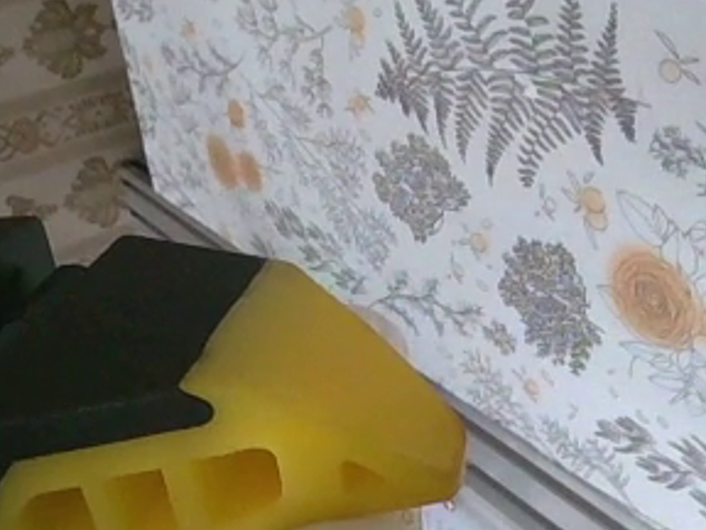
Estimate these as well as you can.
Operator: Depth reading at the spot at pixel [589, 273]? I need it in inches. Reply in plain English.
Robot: Seen from the camera, the spot at pixel [589, 273] lies at a depth of 15.4 inches.
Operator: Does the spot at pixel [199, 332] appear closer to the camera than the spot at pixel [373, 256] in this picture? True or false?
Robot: true
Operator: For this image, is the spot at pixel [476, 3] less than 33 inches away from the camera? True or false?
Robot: true
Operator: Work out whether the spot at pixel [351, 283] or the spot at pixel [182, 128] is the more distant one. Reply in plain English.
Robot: Given the spot at pixel [351, 283] and the spot at pixel [182, 128], the farther one from the lens is the spot at pixel [182, 128].
